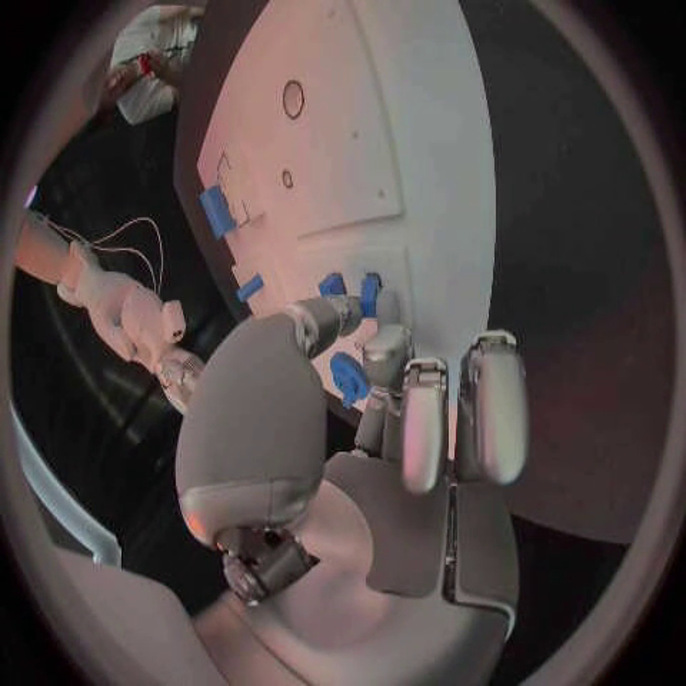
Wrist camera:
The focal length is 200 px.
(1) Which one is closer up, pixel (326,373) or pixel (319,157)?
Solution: Pixel (319,157).
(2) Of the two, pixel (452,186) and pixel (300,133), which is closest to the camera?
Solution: Pixel (452,186).
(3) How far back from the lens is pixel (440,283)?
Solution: 10.9 centimetres.
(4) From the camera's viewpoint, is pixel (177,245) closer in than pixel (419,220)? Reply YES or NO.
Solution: NO.
